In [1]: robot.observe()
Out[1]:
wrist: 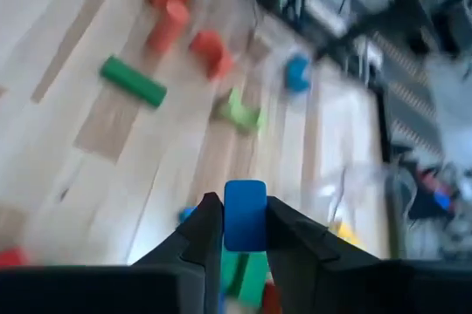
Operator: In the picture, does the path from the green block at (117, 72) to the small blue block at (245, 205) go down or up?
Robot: down
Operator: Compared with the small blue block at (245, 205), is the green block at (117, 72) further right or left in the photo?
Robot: left
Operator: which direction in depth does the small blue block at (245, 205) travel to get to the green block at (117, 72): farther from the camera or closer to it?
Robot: farther
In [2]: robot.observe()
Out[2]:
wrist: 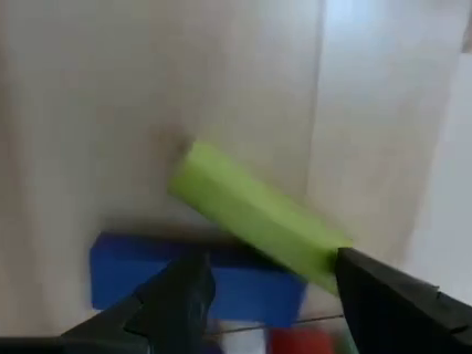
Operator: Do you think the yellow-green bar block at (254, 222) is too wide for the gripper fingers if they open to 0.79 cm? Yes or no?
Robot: Yes.
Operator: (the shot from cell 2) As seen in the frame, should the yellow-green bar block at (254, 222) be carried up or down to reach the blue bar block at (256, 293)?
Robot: down
